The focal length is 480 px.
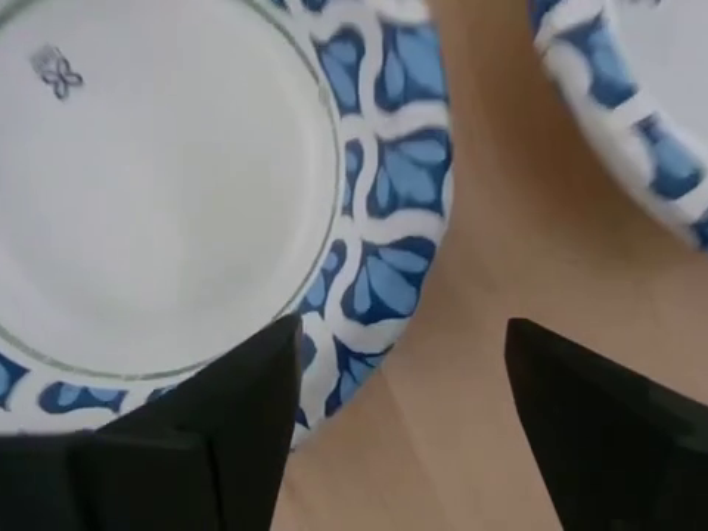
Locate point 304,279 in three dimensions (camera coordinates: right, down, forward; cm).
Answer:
(-1.5, 0.4, 14.4)

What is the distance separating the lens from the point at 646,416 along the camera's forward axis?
63 millimetres

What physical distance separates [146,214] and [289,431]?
0.10 m

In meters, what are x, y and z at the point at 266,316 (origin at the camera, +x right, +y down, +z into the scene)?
(-0.027, 0.016, 0.149)

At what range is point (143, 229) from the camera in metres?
0.16

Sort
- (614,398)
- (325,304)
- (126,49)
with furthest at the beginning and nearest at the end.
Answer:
1. (126,49)
2. (325,304)
3. (614,398)

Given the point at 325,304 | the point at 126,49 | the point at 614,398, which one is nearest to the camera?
the point at 614,398

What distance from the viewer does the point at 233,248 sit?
0.16 metres

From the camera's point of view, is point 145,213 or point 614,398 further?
point 145,213

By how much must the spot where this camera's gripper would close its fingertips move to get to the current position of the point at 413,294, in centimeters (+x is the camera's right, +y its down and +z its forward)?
(0.2, -1.1, 0.6)

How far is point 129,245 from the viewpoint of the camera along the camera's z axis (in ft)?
0.51

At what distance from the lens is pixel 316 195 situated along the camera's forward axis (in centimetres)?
15.4

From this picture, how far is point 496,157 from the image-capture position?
0.510 feet

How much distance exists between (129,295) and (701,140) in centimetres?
19.2

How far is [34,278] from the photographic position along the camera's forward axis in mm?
156

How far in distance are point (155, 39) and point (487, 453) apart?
0.17 metres

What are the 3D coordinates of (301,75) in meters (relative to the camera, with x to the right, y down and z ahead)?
(-0.017, -0.061, 0.154)

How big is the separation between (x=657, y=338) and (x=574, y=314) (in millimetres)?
30

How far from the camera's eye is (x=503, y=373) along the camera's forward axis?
0.519 feet

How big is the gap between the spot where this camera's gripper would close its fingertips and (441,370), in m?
0.05

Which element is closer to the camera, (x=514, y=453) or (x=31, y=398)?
(x=31, y=398)

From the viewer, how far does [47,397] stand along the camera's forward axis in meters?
0.14

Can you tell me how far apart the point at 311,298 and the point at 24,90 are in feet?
0.38

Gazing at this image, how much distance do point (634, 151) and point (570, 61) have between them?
0.085 feet

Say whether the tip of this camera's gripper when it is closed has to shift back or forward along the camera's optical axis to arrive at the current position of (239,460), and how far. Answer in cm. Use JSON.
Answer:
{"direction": "back", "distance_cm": 4.2}

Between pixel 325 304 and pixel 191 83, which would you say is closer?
pixel 325 304

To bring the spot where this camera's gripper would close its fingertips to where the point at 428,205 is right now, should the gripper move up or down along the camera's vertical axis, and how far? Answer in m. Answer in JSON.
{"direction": "up", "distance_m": 0.032}
